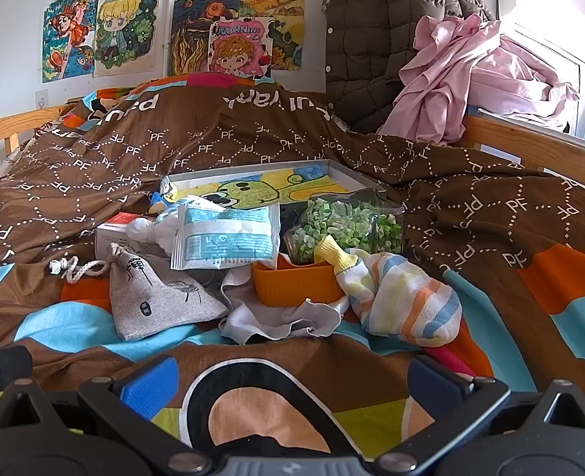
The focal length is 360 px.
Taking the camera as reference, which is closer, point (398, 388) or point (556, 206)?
point (398, 388)

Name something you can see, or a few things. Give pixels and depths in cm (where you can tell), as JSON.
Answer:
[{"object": "pouch", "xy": [158, 296], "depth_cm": 28.7}, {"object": "flat painted canvas", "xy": [260, 185], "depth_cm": 71.0}, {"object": "wooden rail", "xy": [569, 163], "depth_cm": 44.5}, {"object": "orange tray", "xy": [296, 284], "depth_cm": 33.7}, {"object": "sock", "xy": [407, 296], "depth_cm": 28.9}, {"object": "limp grey cloth", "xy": [284, 320]}]

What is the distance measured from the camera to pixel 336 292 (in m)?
0.334

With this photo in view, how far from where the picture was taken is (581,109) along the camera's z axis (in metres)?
1.398

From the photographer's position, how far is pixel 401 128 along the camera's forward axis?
76.2cm

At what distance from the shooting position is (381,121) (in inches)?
38.25

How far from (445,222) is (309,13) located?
119.9cm

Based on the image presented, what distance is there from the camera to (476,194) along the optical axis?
0.481 m

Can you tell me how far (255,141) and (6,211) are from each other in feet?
1.926

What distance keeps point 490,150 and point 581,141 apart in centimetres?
21.6

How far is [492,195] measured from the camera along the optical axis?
0.461 meters

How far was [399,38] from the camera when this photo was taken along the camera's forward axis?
873mm

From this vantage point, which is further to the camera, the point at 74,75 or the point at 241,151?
the point at 74,75

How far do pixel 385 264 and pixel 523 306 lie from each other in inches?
5.86

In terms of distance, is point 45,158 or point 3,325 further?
point 45,158

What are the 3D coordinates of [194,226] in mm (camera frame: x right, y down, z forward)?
(-95, -12, 342)

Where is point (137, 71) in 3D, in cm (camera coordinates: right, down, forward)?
(-61.2, -67.6, 122.7)

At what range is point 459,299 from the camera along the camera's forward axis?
0.324m
